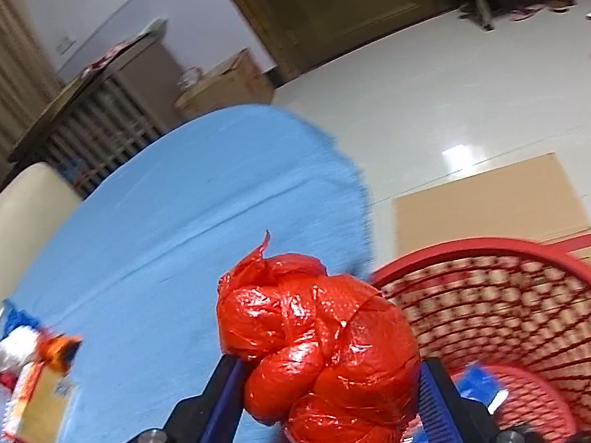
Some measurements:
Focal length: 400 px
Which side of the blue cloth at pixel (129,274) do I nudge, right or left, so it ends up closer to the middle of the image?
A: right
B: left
B

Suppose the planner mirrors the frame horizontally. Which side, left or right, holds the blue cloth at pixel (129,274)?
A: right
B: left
A

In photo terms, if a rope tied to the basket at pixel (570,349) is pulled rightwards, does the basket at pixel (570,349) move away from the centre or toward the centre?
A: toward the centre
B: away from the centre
B

